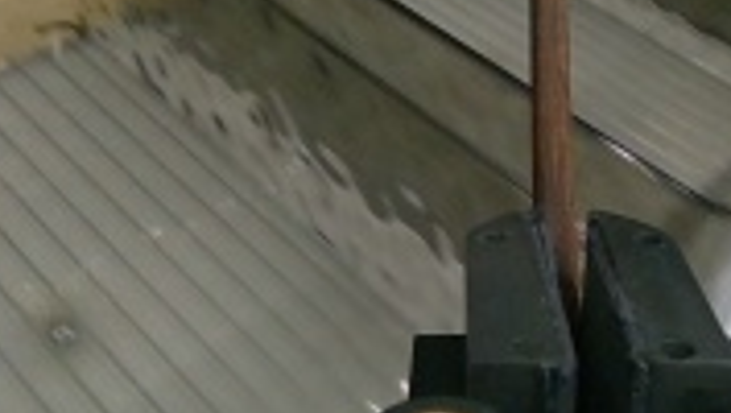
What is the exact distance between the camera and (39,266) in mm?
272

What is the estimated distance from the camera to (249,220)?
28.6 centimetres

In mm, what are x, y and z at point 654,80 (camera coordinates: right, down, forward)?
(115, -50, 347)

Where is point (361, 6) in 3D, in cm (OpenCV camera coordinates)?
(0.0, -5.5, 25.1)

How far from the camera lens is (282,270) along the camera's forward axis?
0.273 meters

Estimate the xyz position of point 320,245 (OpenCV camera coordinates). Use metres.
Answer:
(-0.013, 0.012, 0.279)

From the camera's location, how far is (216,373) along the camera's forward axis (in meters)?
0.248

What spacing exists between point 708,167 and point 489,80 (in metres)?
0.129

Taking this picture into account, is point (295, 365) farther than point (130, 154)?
No

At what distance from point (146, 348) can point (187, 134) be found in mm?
86

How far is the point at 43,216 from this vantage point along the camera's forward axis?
0.935ft

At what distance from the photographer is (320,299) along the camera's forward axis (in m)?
0.266

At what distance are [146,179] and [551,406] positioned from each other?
239mm

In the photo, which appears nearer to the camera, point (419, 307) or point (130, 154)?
point (419, 307)

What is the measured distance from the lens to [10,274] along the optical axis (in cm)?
27.0

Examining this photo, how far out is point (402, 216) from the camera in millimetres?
238

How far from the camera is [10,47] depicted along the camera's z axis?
1.101 ft

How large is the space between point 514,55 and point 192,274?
0.520ft

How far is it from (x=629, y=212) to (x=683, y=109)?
0.145 meters

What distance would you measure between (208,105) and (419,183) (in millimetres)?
99
